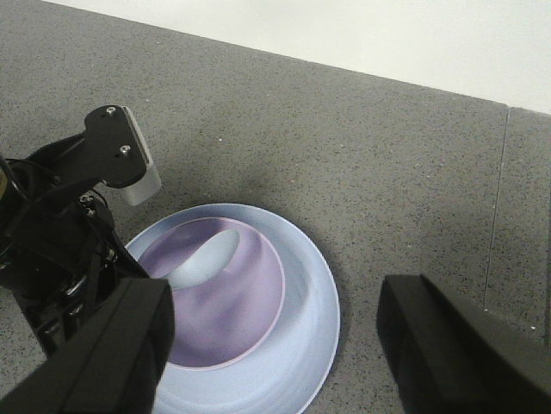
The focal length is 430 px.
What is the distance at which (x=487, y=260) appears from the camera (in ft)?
1.433

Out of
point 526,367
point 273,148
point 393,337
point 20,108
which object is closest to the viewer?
point 526,367

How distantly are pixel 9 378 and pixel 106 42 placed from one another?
1.616ft

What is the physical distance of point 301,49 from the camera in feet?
2.040

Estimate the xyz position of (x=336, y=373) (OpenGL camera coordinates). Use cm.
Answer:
(5.2, -15.6, -37.6)

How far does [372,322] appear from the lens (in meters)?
0.401

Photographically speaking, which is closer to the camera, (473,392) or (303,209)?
(473,392)

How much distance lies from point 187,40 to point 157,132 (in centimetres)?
19.9

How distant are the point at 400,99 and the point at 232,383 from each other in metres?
0.409

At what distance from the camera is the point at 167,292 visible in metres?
0.103

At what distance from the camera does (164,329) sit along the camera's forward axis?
100 mm

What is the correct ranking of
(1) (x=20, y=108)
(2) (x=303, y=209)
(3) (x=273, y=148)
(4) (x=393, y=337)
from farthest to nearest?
1. (1) (x=20, y=108)
2. (3) (x=273, y=148)
3. (2) (x=303, y=209)
4. (4) (x=393, y=337)

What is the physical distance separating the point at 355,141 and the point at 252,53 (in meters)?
0.229

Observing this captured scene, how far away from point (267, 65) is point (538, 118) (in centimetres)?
36.6

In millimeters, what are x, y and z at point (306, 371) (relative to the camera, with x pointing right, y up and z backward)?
(25, -150, -364)

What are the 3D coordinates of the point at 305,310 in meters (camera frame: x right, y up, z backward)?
(0.026, -0.108, -0.396)

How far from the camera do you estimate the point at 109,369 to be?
75mm

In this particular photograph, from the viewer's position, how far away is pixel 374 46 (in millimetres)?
573

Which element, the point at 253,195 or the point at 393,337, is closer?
the point at 393,337

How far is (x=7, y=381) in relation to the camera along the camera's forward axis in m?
0.380

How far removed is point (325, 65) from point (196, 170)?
0.255m

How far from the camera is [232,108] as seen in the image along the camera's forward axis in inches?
22.66

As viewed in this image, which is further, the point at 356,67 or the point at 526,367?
the point at 356,67
